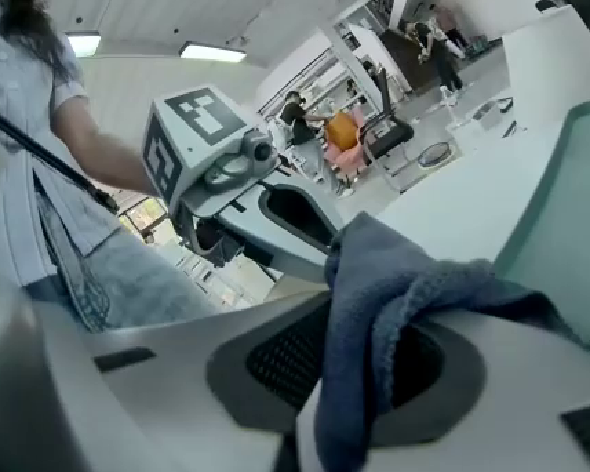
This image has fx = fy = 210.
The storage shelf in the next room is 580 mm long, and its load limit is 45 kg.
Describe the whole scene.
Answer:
The tilted view shows a bright room with a white ceiling and lit ceiling lamps. A person in a light shirt and jeans stands on the left by a white device with black-and-white markers, and a blue-grey cloth hangs in the foreground. Other people, a black office chair and some white furniture are in the background.
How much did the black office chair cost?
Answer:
I can't tell the chair's price from a photo.
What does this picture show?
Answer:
A blue-grey cloth is draped over a pale gripper in a bright indoor workspace, with a person holding a device with black-and-white square markers beside it.
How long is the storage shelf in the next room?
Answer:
The storage shelf is 580 mm long.
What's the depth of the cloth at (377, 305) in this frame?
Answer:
Its depth is about 77 mm.
